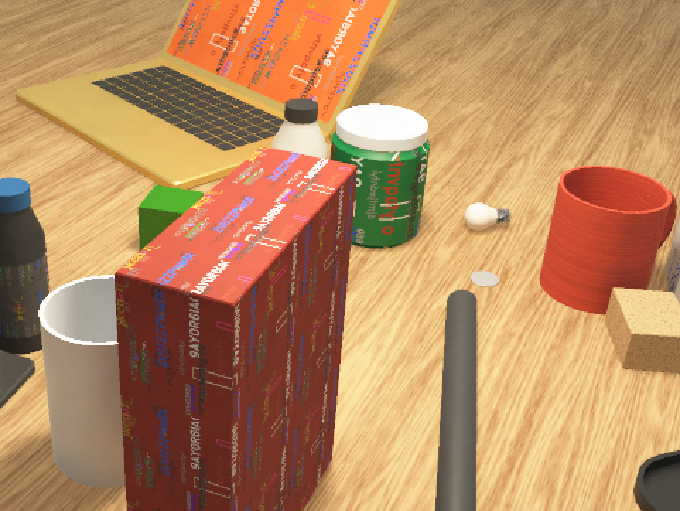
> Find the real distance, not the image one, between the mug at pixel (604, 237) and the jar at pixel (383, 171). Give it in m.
Measured in 3D, the distance from the mug at pixel (604, 237) to the jar at pixel (383, 171) is 0.194 m.
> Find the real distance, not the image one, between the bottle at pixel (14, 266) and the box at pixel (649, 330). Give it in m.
Measured in 3D, the distance from the bottle at pixel (14, 266) to the box at pixel (649, 330) is 0.475 m.
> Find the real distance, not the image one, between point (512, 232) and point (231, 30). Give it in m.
Measured in 3D, the distance from point (512, 232) to point (231, 30) is 0.493 m.
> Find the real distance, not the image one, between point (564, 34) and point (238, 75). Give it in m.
Measured in 3D, the distance from point (564, 34) to point (238, 75) is 0.599 m.
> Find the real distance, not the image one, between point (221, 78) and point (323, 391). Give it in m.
Measured in 3D, the distance from point (221, 78) to point (323, 391) is 0.723 m.
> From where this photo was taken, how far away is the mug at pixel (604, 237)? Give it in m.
The camera sees the mug at pixel (604, 237) at a depth of 0.797 m.
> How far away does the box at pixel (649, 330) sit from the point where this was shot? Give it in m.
The estimated depth of the box at pixel (649, 330) from the camera is 0.752 m.
